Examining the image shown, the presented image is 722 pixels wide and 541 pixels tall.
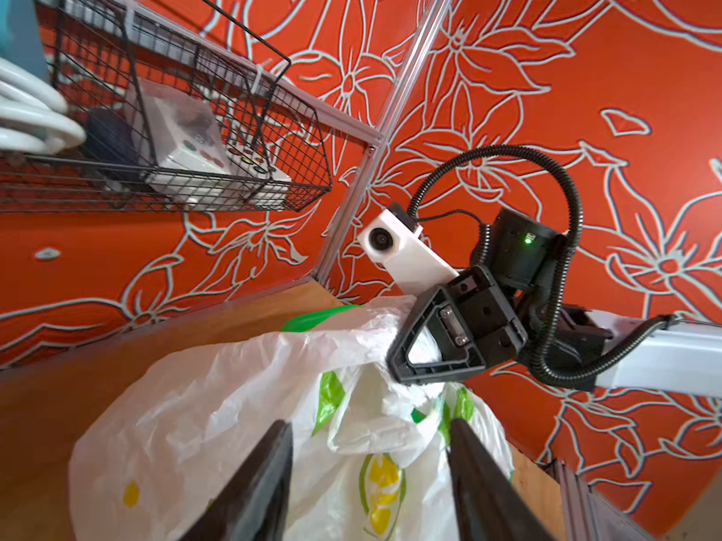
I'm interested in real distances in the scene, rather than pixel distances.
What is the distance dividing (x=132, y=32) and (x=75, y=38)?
0.048m

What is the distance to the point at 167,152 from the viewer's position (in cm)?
25.2

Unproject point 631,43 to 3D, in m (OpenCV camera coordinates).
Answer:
(0.482, -0.378, 0.510)

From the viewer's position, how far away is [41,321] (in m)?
0.385

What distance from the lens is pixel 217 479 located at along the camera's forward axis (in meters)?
0.181

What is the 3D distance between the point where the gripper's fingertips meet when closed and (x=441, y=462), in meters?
0.135

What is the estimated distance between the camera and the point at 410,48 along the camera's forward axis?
0.671 meters

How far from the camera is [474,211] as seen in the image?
682mm

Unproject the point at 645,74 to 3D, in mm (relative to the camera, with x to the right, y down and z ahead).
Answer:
(504, -325, 508)

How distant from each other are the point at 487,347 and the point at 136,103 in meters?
0.349

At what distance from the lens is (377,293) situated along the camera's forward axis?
839 millimetres

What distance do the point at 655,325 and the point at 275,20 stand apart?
53.4 cm

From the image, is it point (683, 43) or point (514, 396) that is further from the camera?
point (514, 396)

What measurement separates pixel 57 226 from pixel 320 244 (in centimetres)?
54.6

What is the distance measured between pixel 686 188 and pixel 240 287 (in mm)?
859

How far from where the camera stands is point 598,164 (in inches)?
22.10

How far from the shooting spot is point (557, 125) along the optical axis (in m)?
0.583

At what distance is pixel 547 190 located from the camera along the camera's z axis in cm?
60.8

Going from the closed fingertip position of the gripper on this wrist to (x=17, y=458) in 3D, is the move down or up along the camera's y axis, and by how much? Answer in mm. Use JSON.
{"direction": "down", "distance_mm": 124}

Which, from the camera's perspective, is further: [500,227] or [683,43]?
[683,43]

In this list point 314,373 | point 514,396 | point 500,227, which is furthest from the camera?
point 514,396

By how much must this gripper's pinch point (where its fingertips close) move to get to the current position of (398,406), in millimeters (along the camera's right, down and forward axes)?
(21, 34, 101)

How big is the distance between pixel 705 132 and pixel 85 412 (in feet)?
3.225

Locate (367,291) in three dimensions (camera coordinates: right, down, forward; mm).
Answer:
(20, 54, 853)

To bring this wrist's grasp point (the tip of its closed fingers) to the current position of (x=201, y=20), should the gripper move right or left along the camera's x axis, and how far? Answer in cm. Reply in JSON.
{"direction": "left", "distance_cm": 17.9}

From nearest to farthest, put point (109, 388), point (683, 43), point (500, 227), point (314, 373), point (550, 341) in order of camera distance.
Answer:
1. point (314, 373)
2. point (550, 341)
3. point (500, 227)
4. point (109, 388)
5. point (683, 43)

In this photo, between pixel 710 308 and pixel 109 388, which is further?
pixel 710 308
